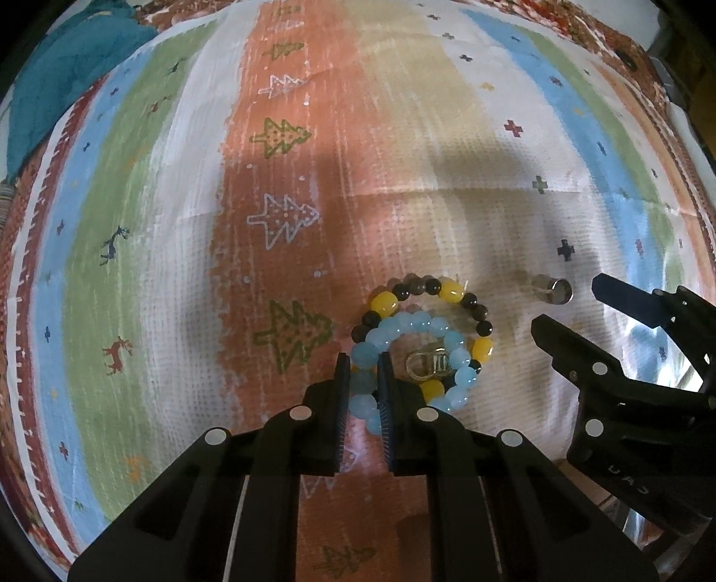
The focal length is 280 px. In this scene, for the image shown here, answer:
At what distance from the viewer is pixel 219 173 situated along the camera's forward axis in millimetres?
155

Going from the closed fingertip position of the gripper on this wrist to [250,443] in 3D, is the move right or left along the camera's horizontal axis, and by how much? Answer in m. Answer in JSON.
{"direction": "left", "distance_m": 0.034}

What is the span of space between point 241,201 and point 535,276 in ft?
0.640

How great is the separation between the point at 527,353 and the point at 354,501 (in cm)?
13.5

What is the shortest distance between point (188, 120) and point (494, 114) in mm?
265

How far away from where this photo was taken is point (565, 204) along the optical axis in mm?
168

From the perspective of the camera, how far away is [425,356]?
142 mm

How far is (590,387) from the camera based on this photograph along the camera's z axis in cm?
7.1

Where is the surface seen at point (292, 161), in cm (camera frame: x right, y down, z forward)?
(-4.6, -8.8, 16.1)

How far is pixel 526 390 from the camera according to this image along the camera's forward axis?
0.467 ft

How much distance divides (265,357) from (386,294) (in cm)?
7.2

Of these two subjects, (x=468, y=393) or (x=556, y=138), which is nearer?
(x=468, y=393)

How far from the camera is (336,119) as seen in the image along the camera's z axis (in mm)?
170

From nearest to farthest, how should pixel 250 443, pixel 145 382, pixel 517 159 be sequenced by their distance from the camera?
pixel 250 443 < pixel 145 382 < pixel 517 159

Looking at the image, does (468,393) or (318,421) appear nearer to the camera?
(318,421)

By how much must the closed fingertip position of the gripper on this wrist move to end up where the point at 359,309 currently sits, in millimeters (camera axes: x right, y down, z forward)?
(-2, -28, 15)

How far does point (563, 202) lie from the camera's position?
6.62 inches

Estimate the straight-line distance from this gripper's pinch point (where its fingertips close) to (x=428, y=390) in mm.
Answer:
37

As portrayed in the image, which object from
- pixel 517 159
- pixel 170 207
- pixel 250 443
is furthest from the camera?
pixel 517 159

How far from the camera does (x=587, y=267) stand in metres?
0.159

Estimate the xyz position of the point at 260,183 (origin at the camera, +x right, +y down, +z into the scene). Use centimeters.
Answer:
(-6.5, -7.1, 15.6)

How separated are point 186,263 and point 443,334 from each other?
0.155 metres

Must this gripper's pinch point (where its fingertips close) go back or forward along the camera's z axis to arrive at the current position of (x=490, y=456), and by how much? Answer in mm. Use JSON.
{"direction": "back", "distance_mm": 67}

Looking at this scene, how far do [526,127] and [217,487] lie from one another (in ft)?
0.991

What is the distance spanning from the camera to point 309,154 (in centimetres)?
16.3

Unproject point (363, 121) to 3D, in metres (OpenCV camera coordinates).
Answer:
(0.001, -0.127, 0.171)

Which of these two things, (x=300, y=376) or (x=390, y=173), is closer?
(x=300, y=376)
